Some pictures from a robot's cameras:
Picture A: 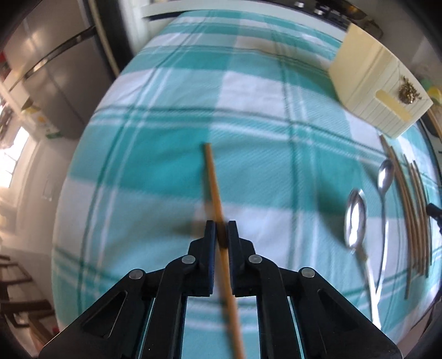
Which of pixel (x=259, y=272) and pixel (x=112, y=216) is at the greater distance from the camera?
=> pixel (x=112, y=216)
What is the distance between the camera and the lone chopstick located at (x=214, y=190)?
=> about 13.6 cm
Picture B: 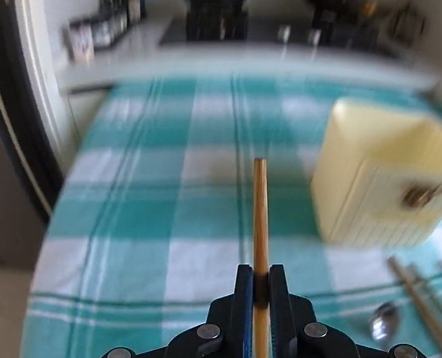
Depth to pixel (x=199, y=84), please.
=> about 62.0 cm
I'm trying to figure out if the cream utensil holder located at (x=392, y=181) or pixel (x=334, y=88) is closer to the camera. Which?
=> the cream utensil holder located at (x=392, y=181)
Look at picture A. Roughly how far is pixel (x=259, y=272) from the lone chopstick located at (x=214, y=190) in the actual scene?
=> about 7.9 cm
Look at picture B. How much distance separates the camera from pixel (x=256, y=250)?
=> about 13.0 cm
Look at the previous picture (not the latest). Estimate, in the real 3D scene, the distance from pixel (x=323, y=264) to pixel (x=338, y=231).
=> about 3.5 cm
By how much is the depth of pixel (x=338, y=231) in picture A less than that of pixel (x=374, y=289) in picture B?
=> 14.4 cm
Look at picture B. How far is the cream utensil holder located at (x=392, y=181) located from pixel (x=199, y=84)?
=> about 48.5 cm
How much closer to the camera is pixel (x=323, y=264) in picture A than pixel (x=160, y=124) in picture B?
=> 38.8 cm
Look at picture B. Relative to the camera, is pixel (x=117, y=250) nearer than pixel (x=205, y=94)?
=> yes
